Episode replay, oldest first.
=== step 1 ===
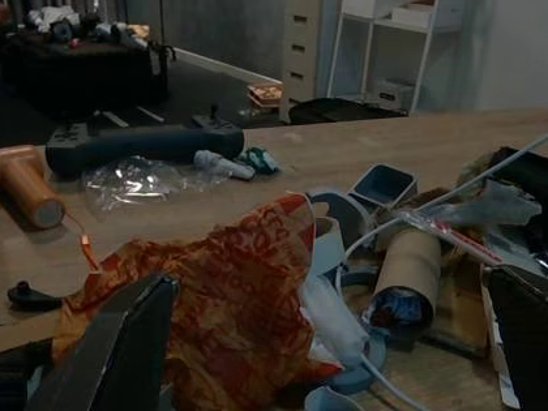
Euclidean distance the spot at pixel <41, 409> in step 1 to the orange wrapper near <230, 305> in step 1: 217 mm
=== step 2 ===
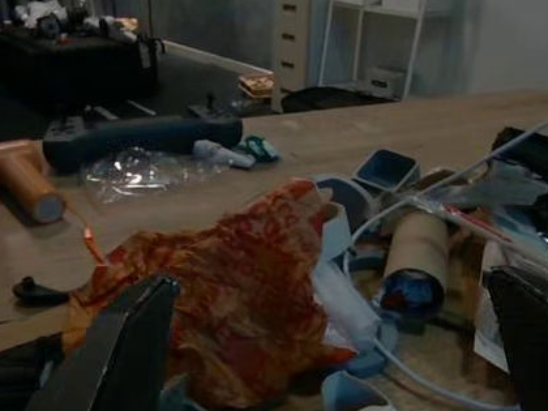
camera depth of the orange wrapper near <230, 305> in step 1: 282 mm
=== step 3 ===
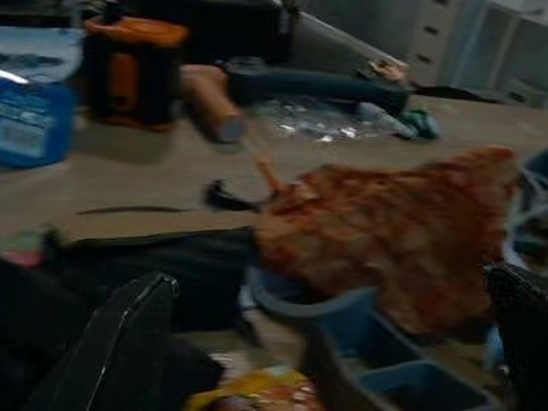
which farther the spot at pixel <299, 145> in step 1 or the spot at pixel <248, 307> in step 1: the spot at pixel <299, 145> in step 1
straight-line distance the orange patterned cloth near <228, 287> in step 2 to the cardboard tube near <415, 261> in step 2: 120 mm
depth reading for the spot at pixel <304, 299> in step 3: 303 mm
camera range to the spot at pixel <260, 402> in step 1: 267 mm
